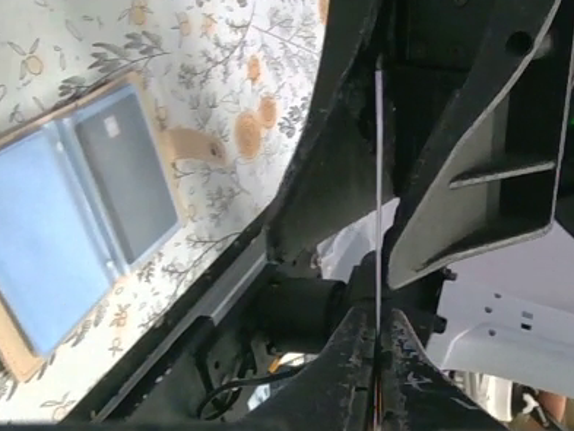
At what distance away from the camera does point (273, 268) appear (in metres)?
0.534

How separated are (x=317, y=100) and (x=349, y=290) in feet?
1.019

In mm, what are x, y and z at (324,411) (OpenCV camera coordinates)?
(5, 26, 83)

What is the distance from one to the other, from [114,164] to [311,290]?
0.200m

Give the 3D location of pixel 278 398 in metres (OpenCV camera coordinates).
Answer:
(-0.001, 0.027, 0.091)

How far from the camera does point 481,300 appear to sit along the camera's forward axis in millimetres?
451

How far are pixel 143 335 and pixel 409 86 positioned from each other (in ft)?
0.843

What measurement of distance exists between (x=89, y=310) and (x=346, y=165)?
0.675ft

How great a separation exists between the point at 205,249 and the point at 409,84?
27.3 centimetres

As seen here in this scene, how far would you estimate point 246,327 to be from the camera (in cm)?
49.4

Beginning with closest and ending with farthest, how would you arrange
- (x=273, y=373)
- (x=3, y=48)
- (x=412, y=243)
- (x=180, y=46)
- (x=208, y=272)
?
(x=412, y=243), (x=3, y=48), (x=180, y=46), (x=208, y=272), (x=273, y=373)

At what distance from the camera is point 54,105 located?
34.6 cm

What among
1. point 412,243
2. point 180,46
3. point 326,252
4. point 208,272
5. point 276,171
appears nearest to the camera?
point 412,243

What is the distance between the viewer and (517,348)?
1.390 ft

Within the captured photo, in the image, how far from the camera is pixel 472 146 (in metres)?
0.182

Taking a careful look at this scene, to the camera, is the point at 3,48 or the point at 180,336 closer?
the point at 3,48

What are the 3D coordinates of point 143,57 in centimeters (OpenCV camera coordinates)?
(-8.6, -9.6, 40.7)

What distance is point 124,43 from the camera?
39.1cm

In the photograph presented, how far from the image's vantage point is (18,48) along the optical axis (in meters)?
0.326

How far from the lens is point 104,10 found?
37.7 centimetres

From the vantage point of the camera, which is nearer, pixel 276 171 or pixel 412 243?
pixel 412 243
